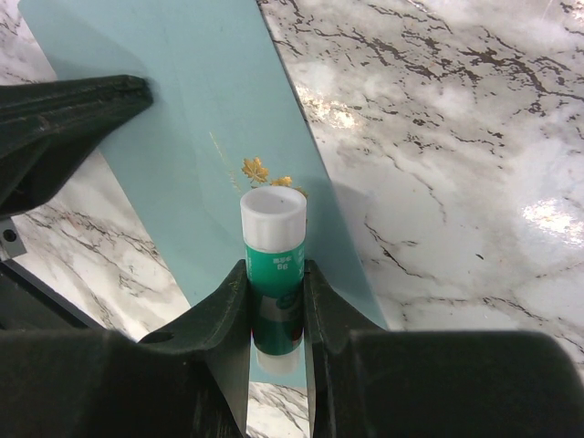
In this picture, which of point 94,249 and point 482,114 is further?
point 94,249

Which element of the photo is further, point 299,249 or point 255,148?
point 255,148

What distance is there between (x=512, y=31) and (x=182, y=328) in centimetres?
10.7

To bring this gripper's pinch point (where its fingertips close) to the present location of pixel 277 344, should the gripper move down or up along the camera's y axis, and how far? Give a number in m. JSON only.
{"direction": "down", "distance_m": 0.024}

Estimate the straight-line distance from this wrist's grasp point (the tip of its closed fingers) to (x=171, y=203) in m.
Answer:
0.064

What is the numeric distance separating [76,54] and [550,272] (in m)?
0.201

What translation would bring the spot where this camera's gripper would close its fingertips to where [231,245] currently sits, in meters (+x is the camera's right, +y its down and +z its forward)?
(-0.023, -0.008, 0.018)

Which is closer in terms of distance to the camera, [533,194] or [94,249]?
[533,194]

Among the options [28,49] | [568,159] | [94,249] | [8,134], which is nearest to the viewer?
[568,159]

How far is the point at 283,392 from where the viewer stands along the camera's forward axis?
8.07 inches

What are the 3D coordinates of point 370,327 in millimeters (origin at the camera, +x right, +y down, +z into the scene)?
(17, 24, 82)

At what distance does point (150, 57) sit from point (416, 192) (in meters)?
0.113

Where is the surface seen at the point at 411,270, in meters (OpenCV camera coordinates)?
(0.043, 0.018, 0.132)

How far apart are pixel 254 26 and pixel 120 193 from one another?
11.5cm

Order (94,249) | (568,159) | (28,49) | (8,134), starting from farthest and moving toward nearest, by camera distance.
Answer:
(94,249) → (28,49) → (8,134) → (568,159)

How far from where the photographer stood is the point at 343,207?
0.434 feet

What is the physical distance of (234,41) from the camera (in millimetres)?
121

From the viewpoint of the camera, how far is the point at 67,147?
15.1 centimetres

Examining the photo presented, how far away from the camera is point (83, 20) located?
5.68 inches

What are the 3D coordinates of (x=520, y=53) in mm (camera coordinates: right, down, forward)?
(57, -42, 90)

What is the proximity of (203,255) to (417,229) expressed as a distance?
0.105 meters

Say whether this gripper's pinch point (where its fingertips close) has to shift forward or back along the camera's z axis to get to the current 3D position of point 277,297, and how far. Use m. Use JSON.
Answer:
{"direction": "back", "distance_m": 0.034}

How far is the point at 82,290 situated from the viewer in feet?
0.845

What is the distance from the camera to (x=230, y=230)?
0.163 meters

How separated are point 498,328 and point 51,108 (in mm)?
176

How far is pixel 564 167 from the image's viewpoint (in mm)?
97

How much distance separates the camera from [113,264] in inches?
8.71
